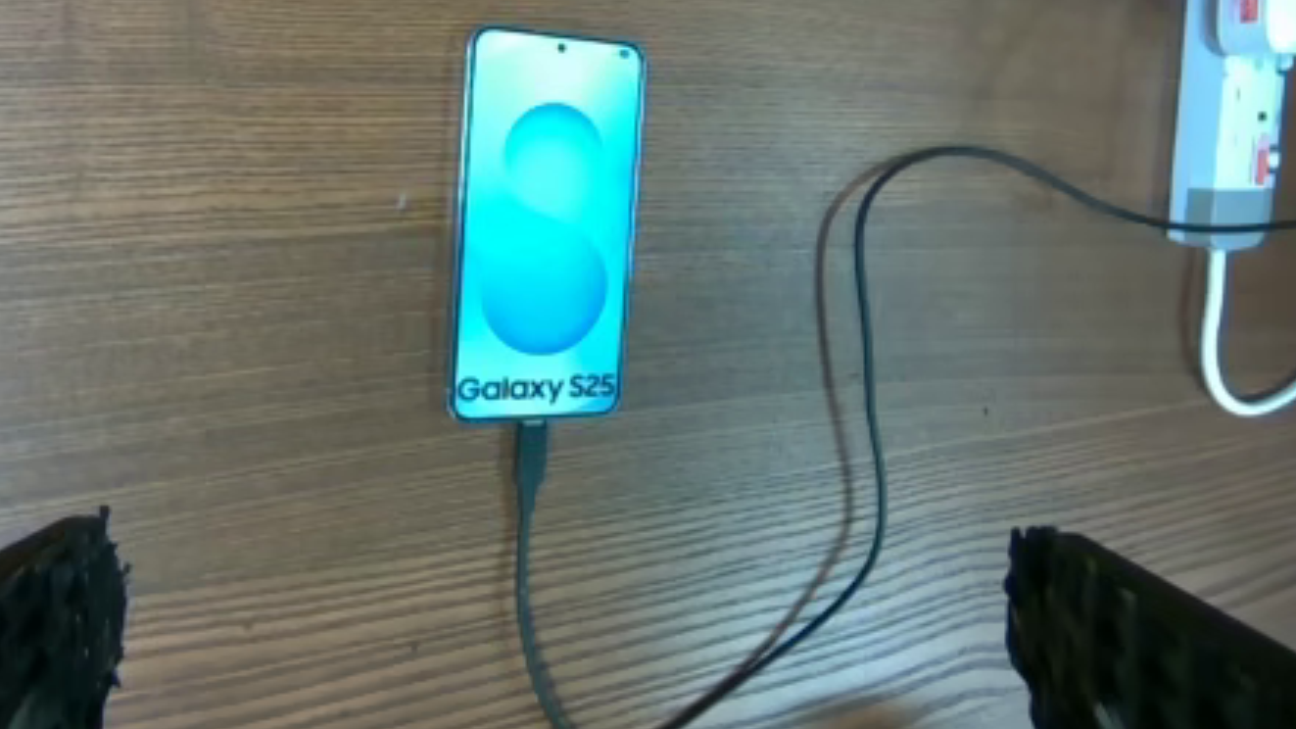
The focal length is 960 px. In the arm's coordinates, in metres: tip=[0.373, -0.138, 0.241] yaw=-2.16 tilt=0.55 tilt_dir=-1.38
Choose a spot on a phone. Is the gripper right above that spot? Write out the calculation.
Phone: pixel (553, 86)
Going straight down, the gripper lands at: (282, 279)
Offset right in the picture ≈ 0.097 m
Offset up in the picture ≈ 0.069 m
Picture right, in the arm's axes = (cos(yaw), sin(yaw)) = (cos(-2.16), sin(-2.16)) = (-0.556, -0.831)
Picture up, in the arm's axes = (-sin(yaw), cos(yaw)) = (0.831, -0.556)
Move = offset right * picture right + offset up * picture up = 0.097 * (-0.556, -0.831) + 0.069 * (0.831, -0.556) = (0.003, -0.119) m
Goal = tip + move = (0.373, -0.138) + (0.003, -0.119) = (0.376, -0.257) m
Length of the move = sqrt(0.003^2 + (-0.119)^2) = 0.119 m
Lined up (within 0.02 m)? 0.119 >= 0.02, so no
